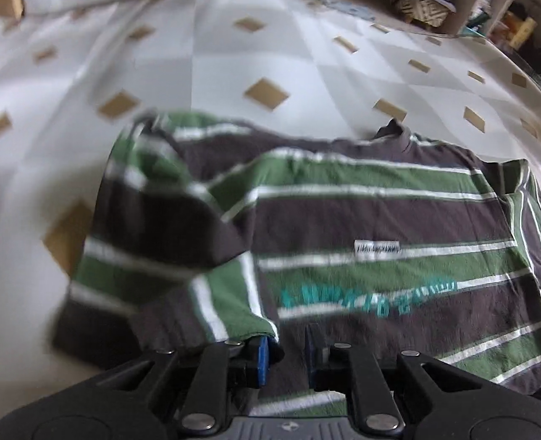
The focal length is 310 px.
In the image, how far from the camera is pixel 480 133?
0.393 meters

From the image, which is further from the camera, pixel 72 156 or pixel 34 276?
pixel 72 156

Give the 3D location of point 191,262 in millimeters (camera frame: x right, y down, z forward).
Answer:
(-44, 22, 167)

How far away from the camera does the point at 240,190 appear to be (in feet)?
0.695

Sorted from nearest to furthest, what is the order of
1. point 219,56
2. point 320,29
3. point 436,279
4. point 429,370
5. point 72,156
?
point 429,370
point 436,279
point 72,156
point 219,56
point 320,29

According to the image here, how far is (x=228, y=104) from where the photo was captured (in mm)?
322

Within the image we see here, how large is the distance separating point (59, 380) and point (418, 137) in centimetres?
39.0

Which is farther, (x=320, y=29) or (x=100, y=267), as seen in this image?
(x=320, y=29)

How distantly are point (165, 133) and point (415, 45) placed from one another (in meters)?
0.679

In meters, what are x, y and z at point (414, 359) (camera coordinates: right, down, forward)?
(0.045, 0.043, 0.084)

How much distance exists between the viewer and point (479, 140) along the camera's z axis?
377 mm

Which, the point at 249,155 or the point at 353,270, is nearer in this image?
the point at 353,270

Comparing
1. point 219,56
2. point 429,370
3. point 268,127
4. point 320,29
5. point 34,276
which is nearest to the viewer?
point 429,370

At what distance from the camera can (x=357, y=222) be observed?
0.709ft

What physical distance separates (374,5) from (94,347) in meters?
1.976

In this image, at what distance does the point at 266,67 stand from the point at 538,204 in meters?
0.397

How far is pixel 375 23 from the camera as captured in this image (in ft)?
2.141

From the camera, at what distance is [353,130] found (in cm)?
33.5

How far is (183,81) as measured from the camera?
0.336 m

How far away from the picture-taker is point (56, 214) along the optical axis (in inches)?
7.41

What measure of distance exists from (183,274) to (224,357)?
8.6 centimetres

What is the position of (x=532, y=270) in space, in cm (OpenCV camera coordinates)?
(26.7, 4.3, 23.4)

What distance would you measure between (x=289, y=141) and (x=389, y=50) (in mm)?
471
